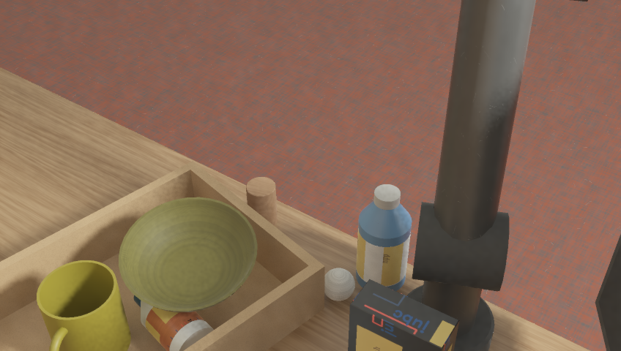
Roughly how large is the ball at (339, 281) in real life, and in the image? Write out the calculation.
Actual size ≈ 3.7 cm
Edges: (339, 268), (339, 300)
Size in pixels = 300 − 268 = 32 px
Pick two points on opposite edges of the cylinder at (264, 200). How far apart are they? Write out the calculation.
Actual size ≈ 3.9 cm
Edges: (246, 202), (276, 200)
Size in pixels = √((276 − 246)² + (202 − 200)²) = 30 px
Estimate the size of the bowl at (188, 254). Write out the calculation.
Actual size ≈ 15.5 cm
Edges: (119, 254), (256, 254)
Size in pixels = 256 − 119 = 137 px
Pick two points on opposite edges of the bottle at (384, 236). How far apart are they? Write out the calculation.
Actual size ≈ 6.1 cm
Edges: (358, 234), (409, 239)
Size in pixels = √((409 − 358)² + (239 − 234)²) = 51 px
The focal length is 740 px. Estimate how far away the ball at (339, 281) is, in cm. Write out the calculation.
Distance = focal length × actual size / size in pixels = 740 × 3.7 / 32 = 85.6 cm
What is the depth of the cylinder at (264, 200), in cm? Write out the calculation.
Distance = focal length × actual size / size in pixels = 740 × 3.9 / 30 = 96.2 cm
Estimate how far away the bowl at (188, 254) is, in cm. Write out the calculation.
Distance = focal length × actual size / size in pixels = 740 × 15.5 / 137 = 83.7 cm
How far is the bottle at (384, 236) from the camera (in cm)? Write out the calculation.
Distance = focal length × actual size / size in pixels = 740 × 6.1 / 51 = 88.5 cm
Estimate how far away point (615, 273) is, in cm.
74.5
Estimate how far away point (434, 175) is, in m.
2.246
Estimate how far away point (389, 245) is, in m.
0.857
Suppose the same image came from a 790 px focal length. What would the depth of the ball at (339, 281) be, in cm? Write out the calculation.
Distance = focal length × actual size / size in pixels = 790 × 3.7 / 32 = 91.3 cm
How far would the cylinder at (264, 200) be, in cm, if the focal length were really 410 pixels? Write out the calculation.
Distance = focal length × actual size / size in pixels = 410 × 3.9 / 30 = 53.3 cm
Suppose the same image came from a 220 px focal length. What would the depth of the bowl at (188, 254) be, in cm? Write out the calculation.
Distance = focal length × actual size / size in pixels = 220 × 15.5 / 137 = 24.9 cm
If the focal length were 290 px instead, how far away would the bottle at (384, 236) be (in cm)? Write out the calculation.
Distance = focal length × actual size / size in pixels = 290 × 6.1 / 51 = 34.7 cm
